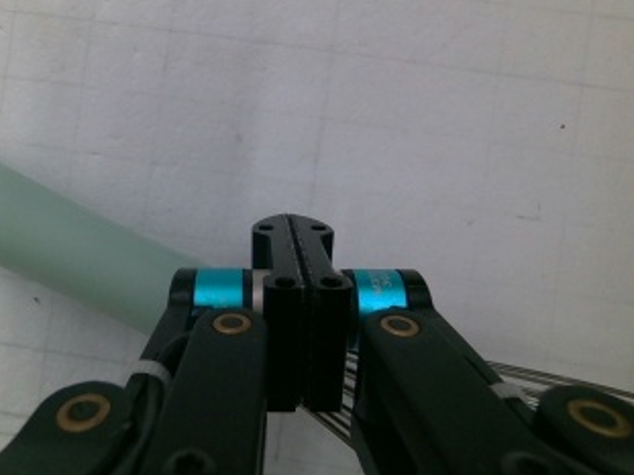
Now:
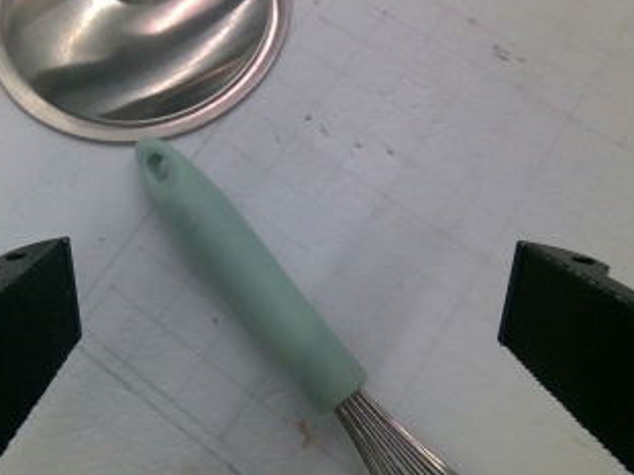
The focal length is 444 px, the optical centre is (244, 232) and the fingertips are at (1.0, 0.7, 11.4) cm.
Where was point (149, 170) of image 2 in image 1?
out of view
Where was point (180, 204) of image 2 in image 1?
out of view
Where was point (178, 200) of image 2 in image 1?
out of view
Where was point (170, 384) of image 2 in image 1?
[23, 400]
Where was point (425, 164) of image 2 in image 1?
out of view
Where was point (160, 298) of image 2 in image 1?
out of view
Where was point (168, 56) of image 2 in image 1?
out of view
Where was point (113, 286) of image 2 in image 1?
out of view
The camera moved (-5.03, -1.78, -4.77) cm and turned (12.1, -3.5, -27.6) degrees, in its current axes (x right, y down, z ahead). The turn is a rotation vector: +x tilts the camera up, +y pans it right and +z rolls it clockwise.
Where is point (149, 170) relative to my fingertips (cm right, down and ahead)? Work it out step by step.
In image 1: out of view, so can't triangulate
Depth by eye ≈ 18.3 cm
Right of the camera = (x − centre x) × depth ÷ focal length = (149 − 244) × 18.3 ÷ 444 = -3.9 cm
Down from the camera = (y − centre y) × depth ÷ focal length = (170 − 232) × 18.3 ÷ 444 = -2.6 cm
Offset = (right, down, depth) − fingertips = (-3.9, -2.6, 18.3) − (1.0, 0.7, 11.4) = (-4.9, -3.3, 6.9) cm
Between the fingers? no
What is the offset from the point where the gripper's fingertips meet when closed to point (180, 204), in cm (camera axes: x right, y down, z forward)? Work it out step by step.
In image 1: out of view, so can't triangulate
Depth by eye ≈ 17.3 cm
Right of the camera = (x − centre x) × depth ÷ focal length = (180 − 244) × 17.3 ÷ 444 = -2.5 cm
Down from the camera = (y − centre y) × depth ÷ focal length = (204 − 232) × 17.3 ÷ 444 = -1.1 cm
Offset = (right, down, depth) − fingertips = (-2.5, -1.1, 17.3) − (1.0, 0.7, 11.4) = (-3.5, -1.8, 5.9) cm
Between the fingers? no
